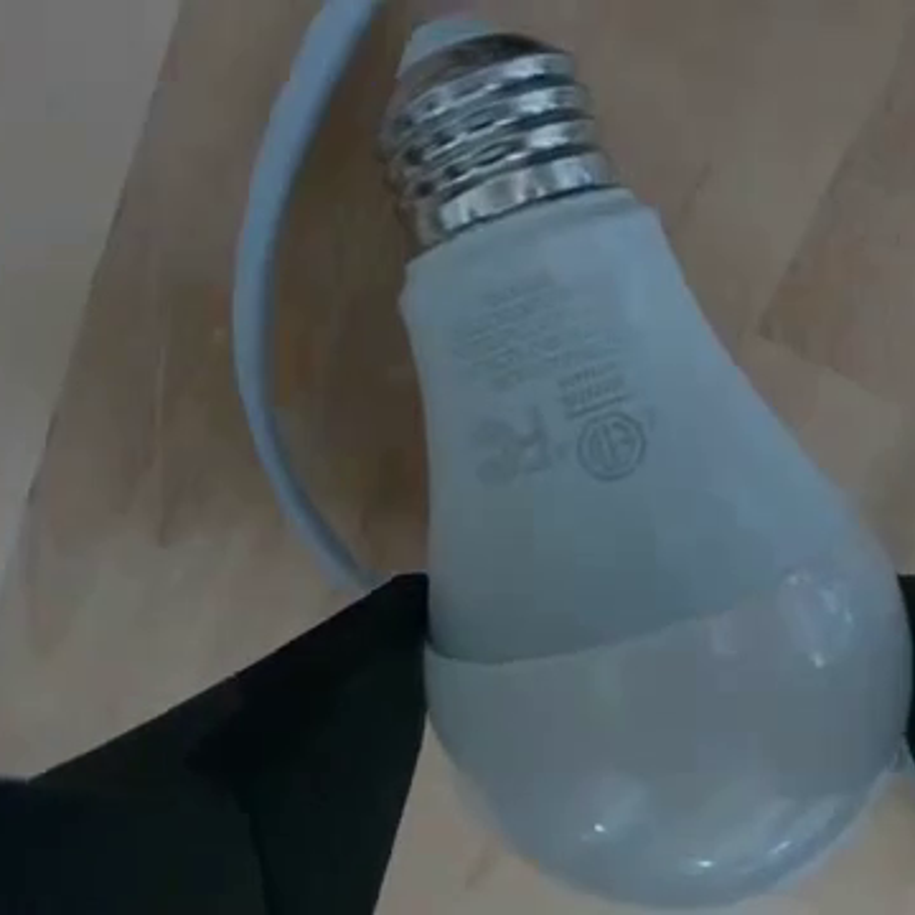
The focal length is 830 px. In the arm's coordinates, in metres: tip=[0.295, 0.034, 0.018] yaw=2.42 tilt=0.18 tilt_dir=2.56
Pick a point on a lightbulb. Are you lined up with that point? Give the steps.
Lightbulb: at (626, 512)
Going straight down, the gripper lands at: (660, 602)
Gap right in the image: about -0.009 m
Gap up in the image: about 0.021 m
Image right, in the arm's axes = (cos(yaw), sin(yaw)) = (cos(2.42), sin(2.42)) = (-0.751, 0.661)
Image up, in the arm's axes = (-sin(yaw), cos(yaw)) = (-0.661, -0.751)
Move = gap right * image right + gap up * image up = -0.009 * (-0.751, 0.661) + 0.021 * (-0.661, -0.751) = (-0.007, -0.022) m
Goal = tip + move = (0.295, 0.034) + (-0.007, -0.022) = (0.288, 0.012) m
Distance to move = sqrt((-0.007)^2 + (-0.022)^2) = 0.023 m
Lined up (within 0.02 m)? 0.023 >= 0.02, so no
